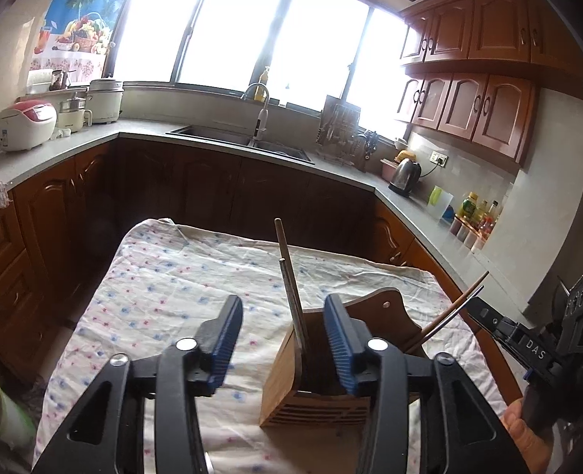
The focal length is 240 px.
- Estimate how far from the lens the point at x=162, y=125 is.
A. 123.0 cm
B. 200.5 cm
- A
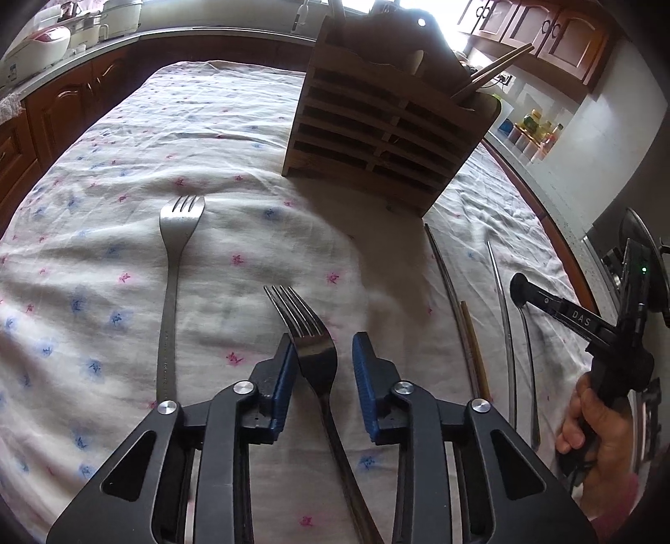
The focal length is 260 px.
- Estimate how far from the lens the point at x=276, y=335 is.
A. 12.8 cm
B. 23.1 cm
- A
